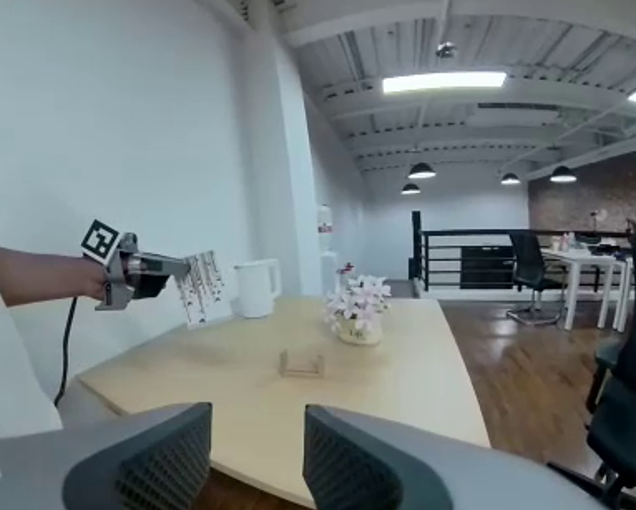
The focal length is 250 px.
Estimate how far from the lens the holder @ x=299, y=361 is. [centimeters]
61.3
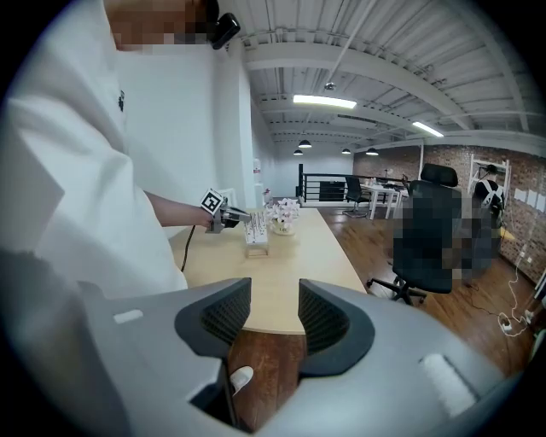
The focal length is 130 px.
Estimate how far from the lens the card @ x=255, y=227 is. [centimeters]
51.1
